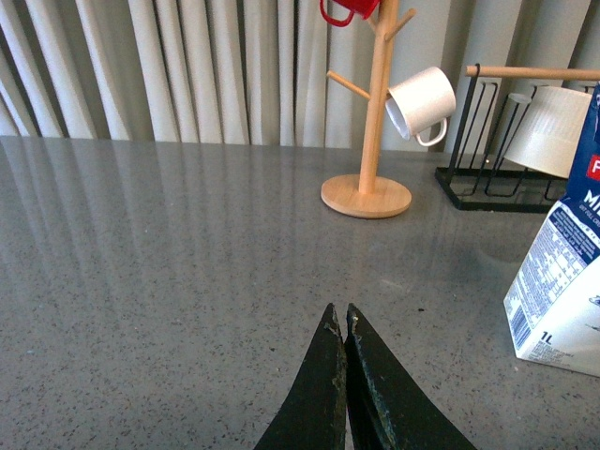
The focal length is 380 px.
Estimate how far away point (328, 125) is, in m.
0.726
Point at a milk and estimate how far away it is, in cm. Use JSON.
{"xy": [562, 281], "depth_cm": 25.9}
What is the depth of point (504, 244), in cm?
44.8
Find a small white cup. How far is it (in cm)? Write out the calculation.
Position in the image: (420, 103)
Opposite edges: (393, 125), (454, 93)
Size in pixels = √((454 - 393)² + (125 - 93)²) = 69 px
Actual size ≈ 8.8 cm
Depth = focal length · actual size / size in pixels = 380 · 8.8 / 69 = 48.5 cm
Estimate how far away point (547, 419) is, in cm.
24.7
